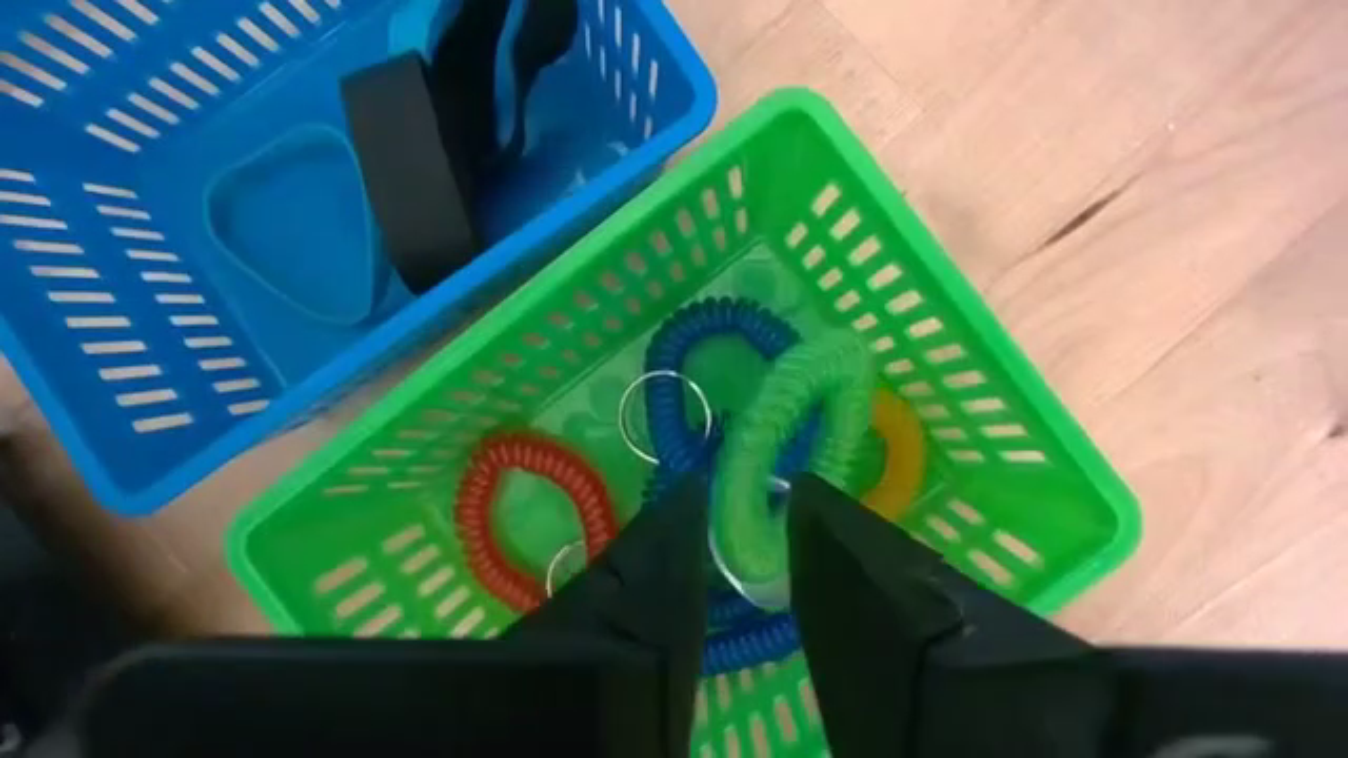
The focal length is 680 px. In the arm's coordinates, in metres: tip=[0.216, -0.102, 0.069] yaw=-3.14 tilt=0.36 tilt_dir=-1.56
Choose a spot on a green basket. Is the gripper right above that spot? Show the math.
Green basket: pixel (1033, 451)
Spot straight below the gripper: (724, 469)
Offset right in the picture ≈ 0.064 m
Offset up in the picture ≈ 0.006 m
Picture right, in the arm's axes = (cos(yaw), sin(yaw)) = (cos(-3.14), sin(-3.14)) = (-1.000, -0.002)
Picture up, in the arm's axes = (-sin(yaw), cos(yaw)) = (0.002, -1.000)
Move = offset right × picture right + offset up × picture up = 0.064 × (-1.000, -0.002) + 0.006 × (0.002, -1.000) = (-0.064, -0.006) m
New position = tip + move = (0.216, -0.102) + (-0.064, -0.006) = (0.152, -0.108) m
Length of the move = √((-0.064)² + (-0.006)²) = 0.064 m
Lined up (within 0.02 m)? 0.064 ≥ 0.02, so no
